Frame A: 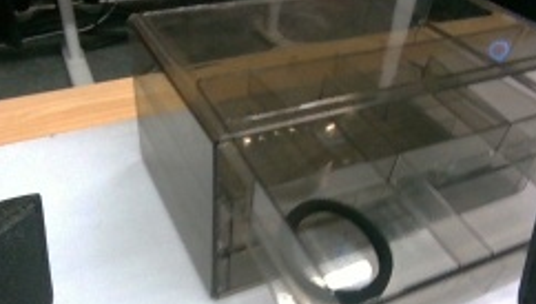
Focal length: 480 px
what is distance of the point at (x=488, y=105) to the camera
289 millimetres
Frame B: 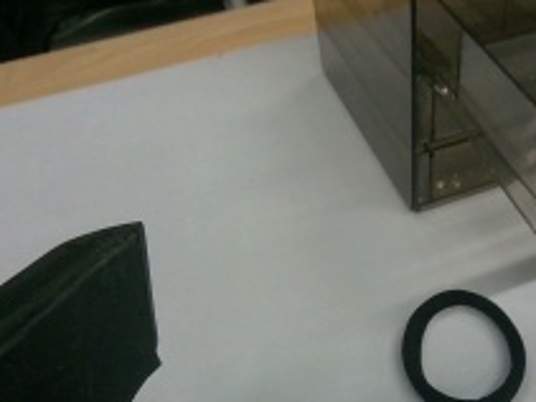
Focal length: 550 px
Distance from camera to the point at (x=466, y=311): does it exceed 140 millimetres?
Yes
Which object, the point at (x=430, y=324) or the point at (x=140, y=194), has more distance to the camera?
The point at (x=140, y=194)
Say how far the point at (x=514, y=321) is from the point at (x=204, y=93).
223 millimetres
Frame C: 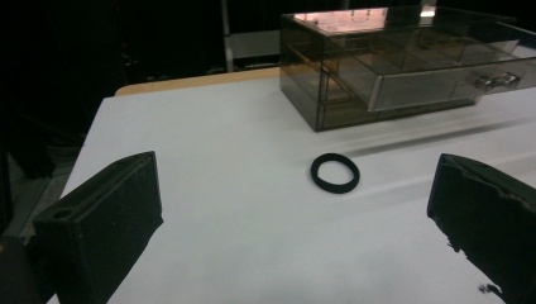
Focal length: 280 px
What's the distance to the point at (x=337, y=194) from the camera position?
238 millimetres
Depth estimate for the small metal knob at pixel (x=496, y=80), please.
225 millimetres
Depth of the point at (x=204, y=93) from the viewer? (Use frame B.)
342 millimetres
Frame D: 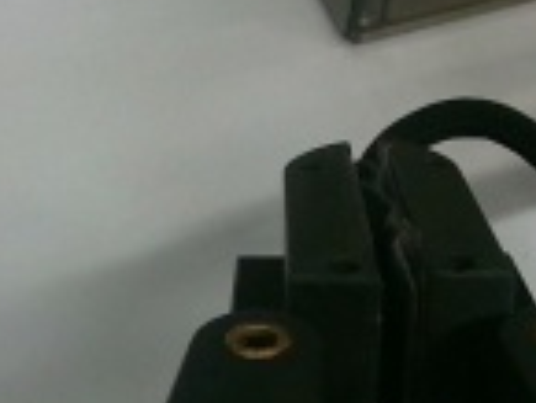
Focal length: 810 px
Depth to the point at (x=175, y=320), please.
158 millimetres
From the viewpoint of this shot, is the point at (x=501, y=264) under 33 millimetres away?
No
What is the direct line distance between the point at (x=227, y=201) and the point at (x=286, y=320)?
97 millimetres
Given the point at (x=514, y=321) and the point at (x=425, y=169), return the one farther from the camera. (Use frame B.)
The point at (x=425, y=169)
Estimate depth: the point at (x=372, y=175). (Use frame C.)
256 millimetres
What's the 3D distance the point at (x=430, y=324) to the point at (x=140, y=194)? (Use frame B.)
157 millimetres
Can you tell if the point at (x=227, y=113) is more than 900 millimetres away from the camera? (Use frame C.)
No
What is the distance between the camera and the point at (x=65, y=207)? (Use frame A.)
293 millimetres
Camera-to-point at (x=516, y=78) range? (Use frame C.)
227 millimetres
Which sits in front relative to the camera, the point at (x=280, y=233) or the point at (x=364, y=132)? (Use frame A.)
The point at (x=280, y=233)
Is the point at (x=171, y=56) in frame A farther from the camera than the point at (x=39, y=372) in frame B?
Yes
